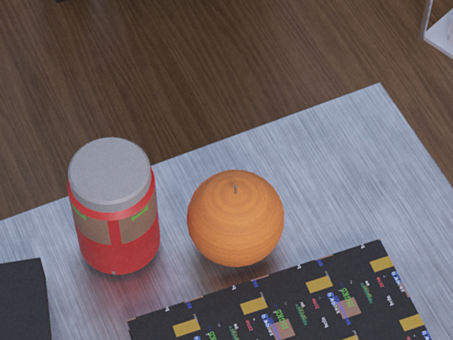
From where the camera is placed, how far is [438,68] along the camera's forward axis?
2.196 m

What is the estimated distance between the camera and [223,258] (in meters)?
0.874

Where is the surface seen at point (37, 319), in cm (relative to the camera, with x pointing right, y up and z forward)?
(-14.6, -11.5, 84.8)

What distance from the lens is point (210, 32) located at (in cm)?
224.9

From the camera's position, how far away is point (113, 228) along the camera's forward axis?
0.842 m

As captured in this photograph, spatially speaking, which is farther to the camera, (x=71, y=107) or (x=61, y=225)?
(x=71, y=107)

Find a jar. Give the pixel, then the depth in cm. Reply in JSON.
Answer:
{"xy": [114, 205], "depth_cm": 82.2}

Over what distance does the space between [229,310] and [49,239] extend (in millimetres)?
171

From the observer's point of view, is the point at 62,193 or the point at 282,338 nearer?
the point at 282,338

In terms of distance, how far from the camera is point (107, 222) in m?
0.834

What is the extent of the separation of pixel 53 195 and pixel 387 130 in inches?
44.53

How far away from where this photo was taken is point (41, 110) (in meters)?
2.135

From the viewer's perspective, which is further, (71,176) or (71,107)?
(71,107)

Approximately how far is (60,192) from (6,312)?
3.885 feet

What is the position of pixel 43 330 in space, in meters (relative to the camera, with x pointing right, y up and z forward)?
(-0.140, -0.123, 0.842)

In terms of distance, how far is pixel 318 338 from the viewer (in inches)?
33.67

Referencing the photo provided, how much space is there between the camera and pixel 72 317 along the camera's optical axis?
0.885m

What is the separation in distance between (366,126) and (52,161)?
1162mm
